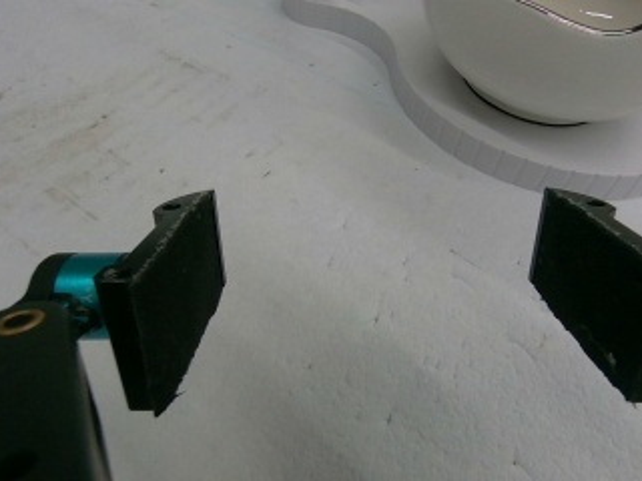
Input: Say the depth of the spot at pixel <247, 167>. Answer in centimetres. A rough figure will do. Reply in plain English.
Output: The spot at pixel <247, 167> has a depth from the camera of 19 cm.
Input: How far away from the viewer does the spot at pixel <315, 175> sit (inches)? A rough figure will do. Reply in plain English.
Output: The estimated depth of the spot at pixel <315, 175> from the camera is 7 in.
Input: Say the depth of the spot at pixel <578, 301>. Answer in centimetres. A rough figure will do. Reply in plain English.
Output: From the lens, the spot at pixel <578, 301> is about 9 cm away.
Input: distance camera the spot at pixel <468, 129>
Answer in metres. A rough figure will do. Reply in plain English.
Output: The z-distance from the camera to the spot at pixel <468, 129> is 0.19 m.
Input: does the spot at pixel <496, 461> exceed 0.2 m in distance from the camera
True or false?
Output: false
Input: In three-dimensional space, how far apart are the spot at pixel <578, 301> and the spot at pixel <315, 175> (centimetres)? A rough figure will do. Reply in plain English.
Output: Straight-line distance, the spot at pixel <578, 301> to the spot at pixel <315, 175>: 12 cm.
